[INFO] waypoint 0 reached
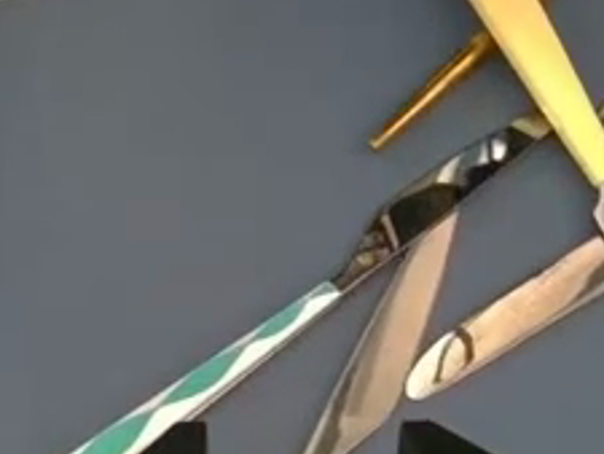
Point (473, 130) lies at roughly 312 mm from the camera.
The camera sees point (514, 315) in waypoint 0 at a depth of 281 mm.
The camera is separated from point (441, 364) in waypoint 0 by 274 mm.
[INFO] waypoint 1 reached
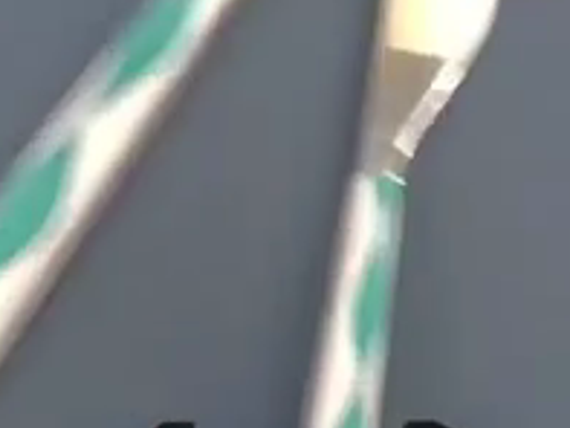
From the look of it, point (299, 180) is 159 mm from the camera.
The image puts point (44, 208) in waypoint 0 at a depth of 298 mm.
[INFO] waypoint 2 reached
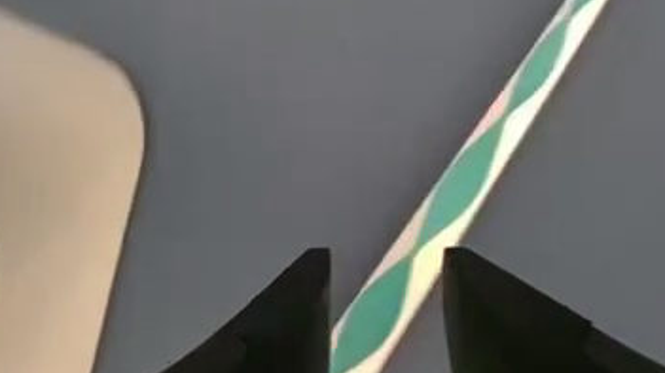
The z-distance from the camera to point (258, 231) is 149 mm.
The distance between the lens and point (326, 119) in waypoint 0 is 314 mm.
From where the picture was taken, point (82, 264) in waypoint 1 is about 153 mm away.
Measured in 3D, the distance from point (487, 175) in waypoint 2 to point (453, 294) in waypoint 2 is 44 mm.
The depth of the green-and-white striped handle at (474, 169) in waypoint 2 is 135 mm.
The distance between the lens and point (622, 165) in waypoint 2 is 130 mm.
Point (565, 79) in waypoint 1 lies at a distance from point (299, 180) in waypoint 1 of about 49 mm.
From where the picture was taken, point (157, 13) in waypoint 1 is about 157 mm away.
